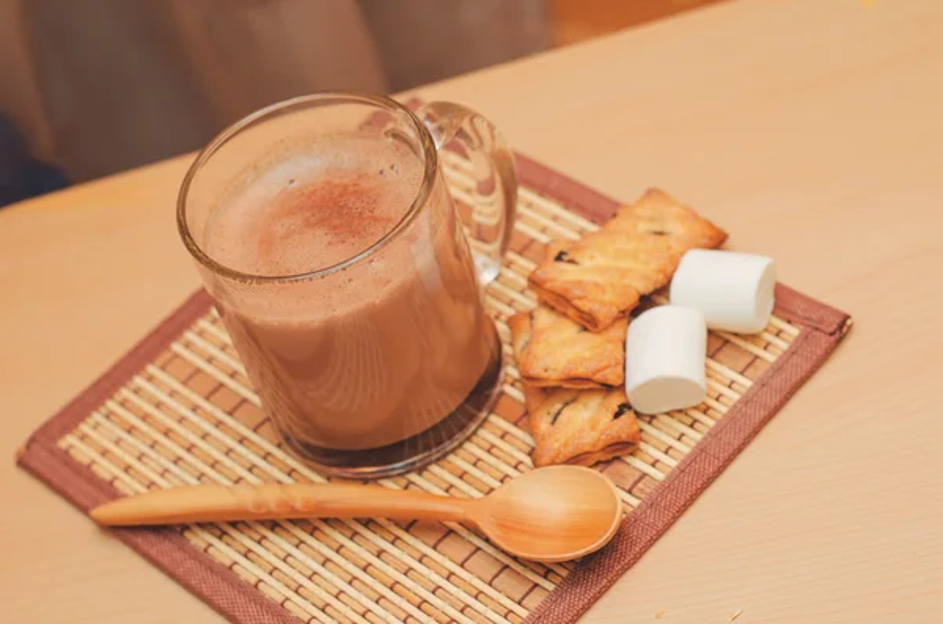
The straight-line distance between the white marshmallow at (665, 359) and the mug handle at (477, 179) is 9.2 centimeters.
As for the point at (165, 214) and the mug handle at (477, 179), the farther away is the point at (165, 214).
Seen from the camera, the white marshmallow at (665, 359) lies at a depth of 55.6 centimeters.
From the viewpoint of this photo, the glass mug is 52.4 centimeters away.
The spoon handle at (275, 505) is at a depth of 56.3 centimeters.
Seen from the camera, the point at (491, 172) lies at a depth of 58.5 centimeters.
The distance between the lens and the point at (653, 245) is 59.3 centimeters.
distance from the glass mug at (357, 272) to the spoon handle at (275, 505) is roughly 9.0 centimeters
